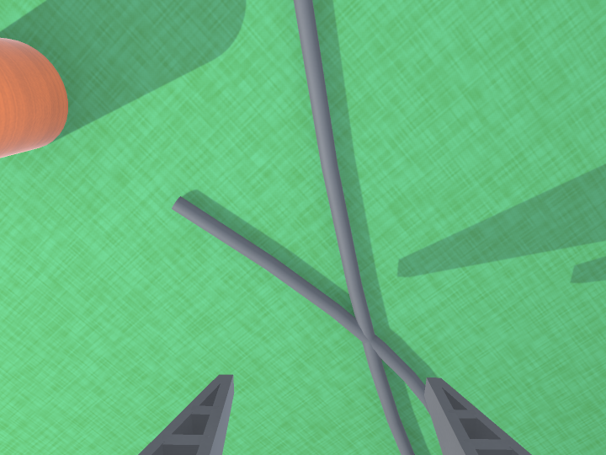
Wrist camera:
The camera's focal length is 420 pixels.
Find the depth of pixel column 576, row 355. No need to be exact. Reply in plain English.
The z-distance from the camera to pixel column 576, row 355 is 0.19 metres.
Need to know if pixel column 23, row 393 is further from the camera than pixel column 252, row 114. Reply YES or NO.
YES
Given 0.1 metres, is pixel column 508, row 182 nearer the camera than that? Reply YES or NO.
NO
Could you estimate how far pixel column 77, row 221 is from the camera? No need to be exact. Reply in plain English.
The camera's distance to pixel column 77, row 221 comes out to 0.18 metres.
